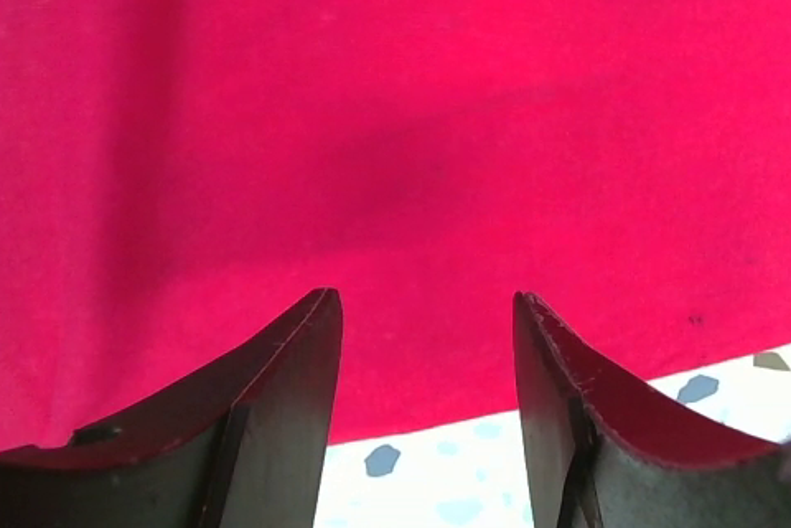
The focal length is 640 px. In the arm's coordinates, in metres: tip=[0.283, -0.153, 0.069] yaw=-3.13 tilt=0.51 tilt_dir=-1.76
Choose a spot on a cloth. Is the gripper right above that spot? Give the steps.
Cloth: at (434, 58)
Going straight down, the gripper lands at: (412, 216)
Error right in the picture ≈ 0.008 m
Error up in the picture ≈ 0.048 m
Picture right, in the arm's axes = (cos(yaw), sin(yaw)) = (cos(-3.13), sin(-3.13)) = (-1.000, -0.012)
Picture up, in the arm's axes = (-sin(yaw), cos(yaw)) = (0.012, -1.000)
Move = error right × picture right + error up × picture up = 0.008 × (-1.000, -0.012) + 0.048 × (0.012, -1.000) = (-0.007, -0.048) m
Goal = tip + move = (0.283, -0.153) + (-0.007, -0.048) = (0.276, -0.201) m
Length of the move = √((-0.007)² + (-0.048)²) = 0.049 m
Lined up (within 0.02 m)? 0.049 ≥ 0.02, so no
